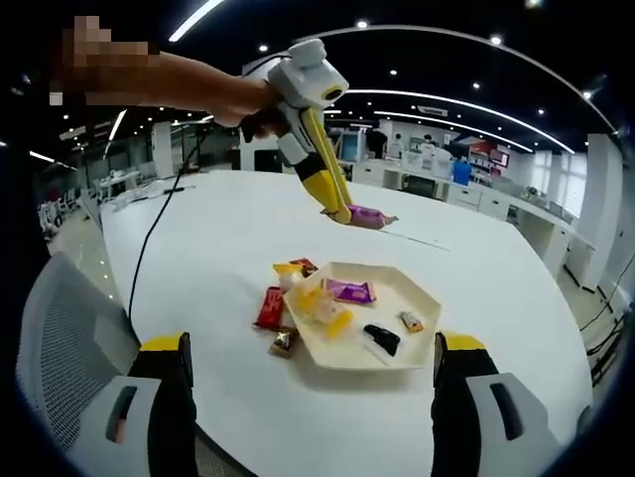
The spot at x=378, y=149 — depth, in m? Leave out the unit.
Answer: 3.708
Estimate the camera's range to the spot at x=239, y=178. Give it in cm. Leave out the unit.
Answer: 129.9
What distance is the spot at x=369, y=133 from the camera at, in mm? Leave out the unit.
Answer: 3751
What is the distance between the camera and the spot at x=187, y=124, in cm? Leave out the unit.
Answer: 457.1
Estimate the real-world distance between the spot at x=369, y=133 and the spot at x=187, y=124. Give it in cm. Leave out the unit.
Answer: 505.1
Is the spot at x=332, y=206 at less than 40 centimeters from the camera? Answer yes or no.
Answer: yes
